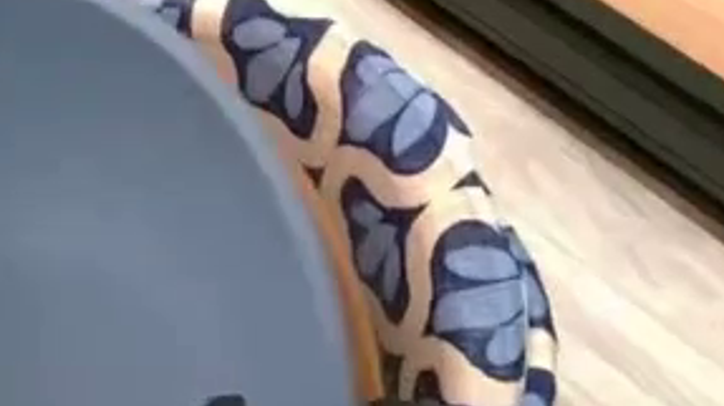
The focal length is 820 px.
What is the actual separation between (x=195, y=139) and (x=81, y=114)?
2.4 centimetres

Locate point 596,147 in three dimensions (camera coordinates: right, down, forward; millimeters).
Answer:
(51, -12, 195)

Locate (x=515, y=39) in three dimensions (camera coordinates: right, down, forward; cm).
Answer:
(3.4, -3.7, 20.1)

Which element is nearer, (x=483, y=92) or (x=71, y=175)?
(x=71, y=175)

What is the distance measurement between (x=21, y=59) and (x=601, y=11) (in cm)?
12.6

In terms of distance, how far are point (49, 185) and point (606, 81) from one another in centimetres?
12.2

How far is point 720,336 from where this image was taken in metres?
0.18

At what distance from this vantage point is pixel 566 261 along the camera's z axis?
18.7 centimetres

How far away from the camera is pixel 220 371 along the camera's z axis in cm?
14.7

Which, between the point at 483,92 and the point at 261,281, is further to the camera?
the point at 483,92

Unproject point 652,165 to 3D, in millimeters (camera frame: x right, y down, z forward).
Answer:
(62, -7, 192)

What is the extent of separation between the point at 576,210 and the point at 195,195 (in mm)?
90

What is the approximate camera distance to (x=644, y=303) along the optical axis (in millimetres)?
181

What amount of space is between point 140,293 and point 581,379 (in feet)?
0.31

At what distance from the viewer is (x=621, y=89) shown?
0.632 ft

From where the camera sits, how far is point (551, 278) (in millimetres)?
186

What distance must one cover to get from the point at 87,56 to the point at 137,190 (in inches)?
1.04

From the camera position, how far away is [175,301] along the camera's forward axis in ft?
0.50

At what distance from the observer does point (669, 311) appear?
180 mm

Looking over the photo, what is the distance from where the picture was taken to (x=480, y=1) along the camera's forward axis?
0.675ft
